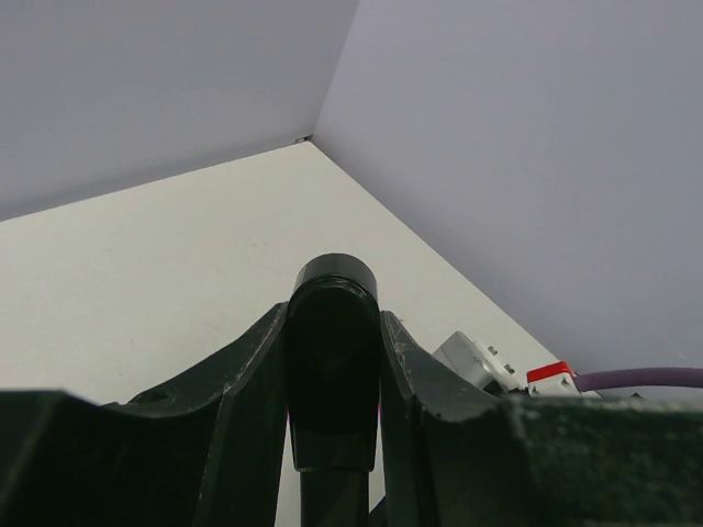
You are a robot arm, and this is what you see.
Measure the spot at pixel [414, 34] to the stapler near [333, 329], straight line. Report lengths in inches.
26.6 in
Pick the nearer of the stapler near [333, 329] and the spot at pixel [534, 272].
the stapler near [333, 329]
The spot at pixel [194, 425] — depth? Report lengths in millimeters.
59 mm
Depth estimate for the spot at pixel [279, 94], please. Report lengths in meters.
0.713 m
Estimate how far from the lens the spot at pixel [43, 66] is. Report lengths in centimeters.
42.2 cm
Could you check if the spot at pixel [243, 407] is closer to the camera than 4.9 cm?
no
